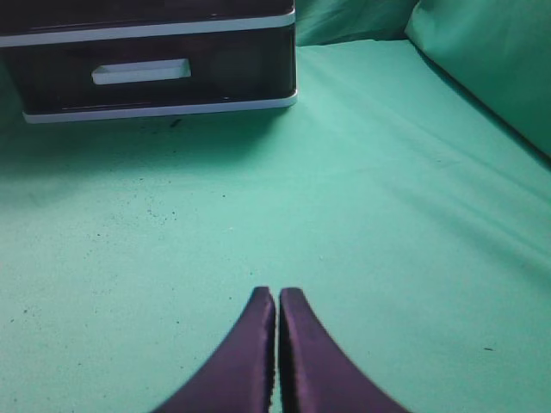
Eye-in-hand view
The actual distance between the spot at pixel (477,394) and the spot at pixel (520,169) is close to 219 millimeters.
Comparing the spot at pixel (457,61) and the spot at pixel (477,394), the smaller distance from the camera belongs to the spot at pixel (477,394).
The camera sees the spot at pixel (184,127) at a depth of 473 millimeters.
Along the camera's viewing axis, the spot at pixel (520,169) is 369 millimeters out.
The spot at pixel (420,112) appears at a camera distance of 463 millimeters.
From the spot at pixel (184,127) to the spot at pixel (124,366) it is 283 millimeters.
